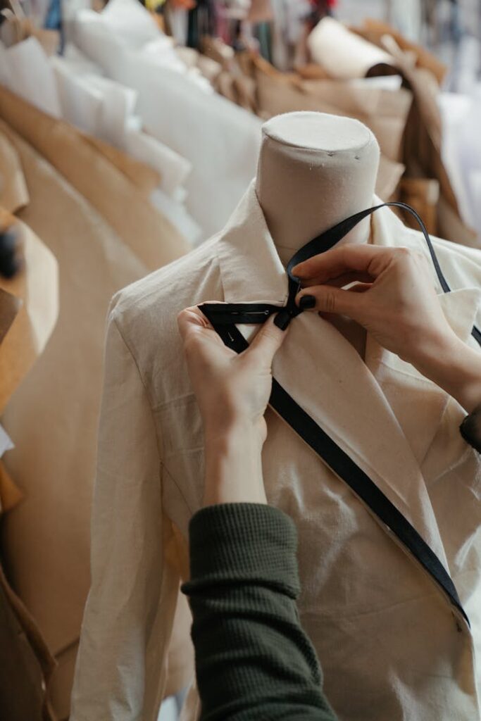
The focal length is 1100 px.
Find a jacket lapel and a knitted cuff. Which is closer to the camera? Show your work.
Jacket lapel: pixel (326, 373), depth: about 104.4 cm
Knitted cuff: pixel (243, 546), depth: about 90.2 cm
Compare the depths: 90.2 < 104.4
Answer: knitted cuff
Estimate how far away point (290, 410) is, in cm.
103.1
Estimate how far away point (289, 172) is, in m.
1.028
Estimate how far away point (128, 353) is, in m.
1.074
